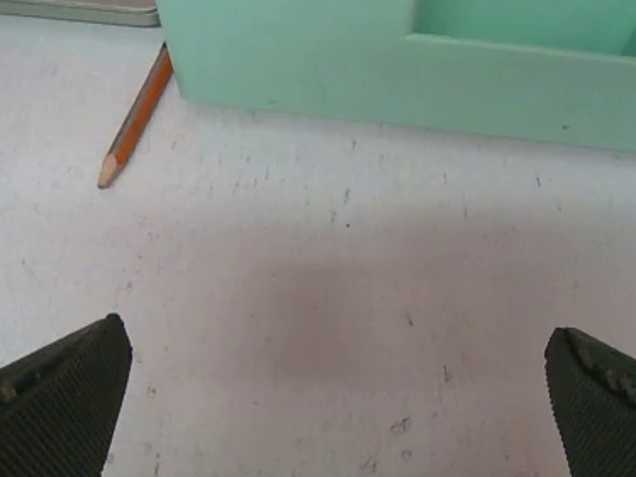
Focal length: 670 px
more remote of the spot at (472, 296) and the spot at (50, 26):
the spot at (50, 26)
more remote of the spot at (616, 413) and the spot at (277, 143):
the spot at (277, 143)
the spot at (182, 258) depth estimate:
224mm
Euclidean the spot at (277, 143)–the spot at (309, 87):
25mm
the spot at (36, 131) distance from viewpoint:
251mm
the spot at (309, 87) range from camera:
237mm
